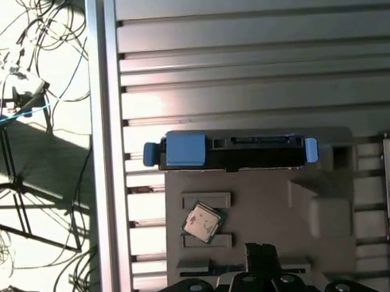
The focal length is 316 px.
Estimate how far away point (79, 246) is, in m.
1.196
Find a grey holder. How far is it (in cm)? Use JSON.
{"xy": [325, 217], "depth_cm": 22.6}
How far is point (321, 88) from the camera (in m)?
0.375
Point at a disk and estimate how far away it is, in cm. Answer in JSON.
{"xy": [233, 151], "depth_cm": 21.6}
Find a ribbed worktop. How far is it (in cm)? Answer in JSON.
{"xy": [261, 38], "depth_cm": 37.7}
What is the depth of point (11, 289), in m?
1.176
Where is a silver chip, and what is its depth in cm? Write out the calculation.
Position in the image: (203, 223)
Endpoints: (195, 238), (211, 207)
Apparent span = √((211 − 195)² + (238 − 207)²) = 35 px
Actual span ≈ 3.9 cm
Distance = focal length × actual span ÷ apparent span = 316 × 3.9 ÷ 35 = 35.2 cm
